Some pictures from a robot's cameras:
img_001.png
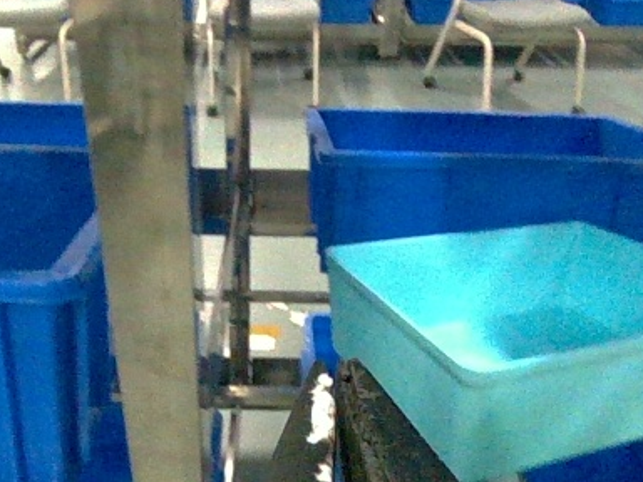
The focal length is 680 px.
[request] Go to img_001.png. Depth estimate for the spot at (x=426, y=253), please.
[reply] 69.9 cm
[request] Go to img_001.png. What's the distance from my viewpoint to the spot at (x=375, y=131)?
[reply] 110.5 cm
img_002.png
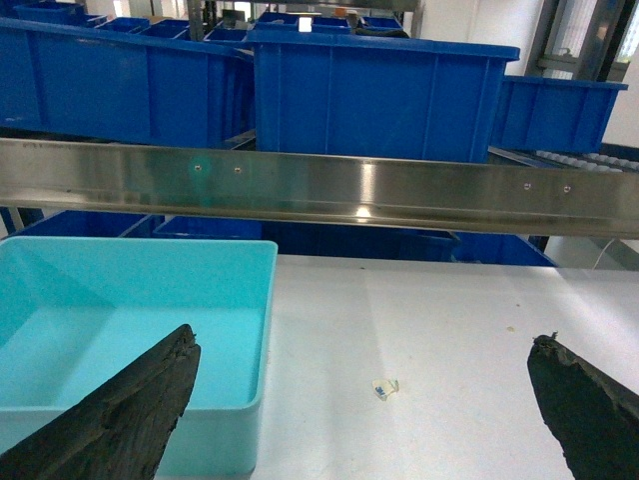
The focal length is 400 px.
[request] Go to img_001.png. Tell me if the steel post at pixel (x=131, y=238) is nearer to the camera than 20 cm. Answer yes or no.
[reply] No
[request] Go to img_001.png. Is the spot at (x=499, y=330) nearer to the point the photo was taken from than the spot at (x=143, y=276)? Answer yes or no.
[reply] No
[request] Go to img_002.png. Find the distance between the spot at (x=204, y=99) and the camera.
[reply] 66.6 cm
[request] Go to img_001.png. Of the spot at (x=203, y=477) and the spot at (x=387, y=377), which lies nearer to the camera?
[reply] The spot at (x=203, y=477)
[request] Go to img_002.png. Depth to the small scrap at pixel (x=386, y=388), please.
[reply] 42.9 cm
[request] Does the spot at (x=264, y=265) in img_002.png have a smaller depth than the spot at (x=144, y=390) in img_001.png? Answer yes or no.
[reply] No
